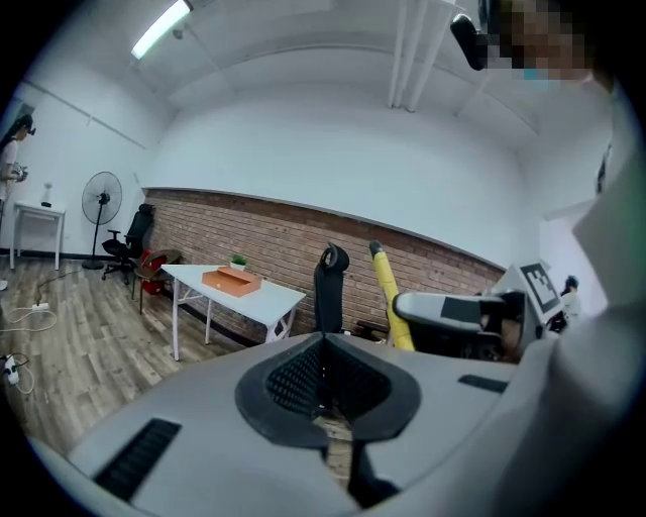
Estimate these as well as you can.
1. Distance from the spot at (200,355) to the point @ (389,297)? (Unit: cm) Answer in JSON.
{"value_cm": 161.2}
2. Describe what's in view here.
A wide fisheye view of a white-walled room with a wood-look floor, a white table holding an orange box and a small plant, a standing fan, office chairs, and pale robot hardware in the foreground.
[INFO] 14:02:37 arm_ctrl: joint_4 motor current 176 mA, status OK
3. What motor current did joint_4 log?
176 mA
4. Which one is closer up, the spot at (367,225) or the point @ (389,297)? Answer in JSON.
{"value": "point @ (389,297)"}
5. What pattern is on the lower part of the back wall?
It has a brick pattern with rows of reddish-brown bricks.
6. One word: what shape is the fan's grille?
Round
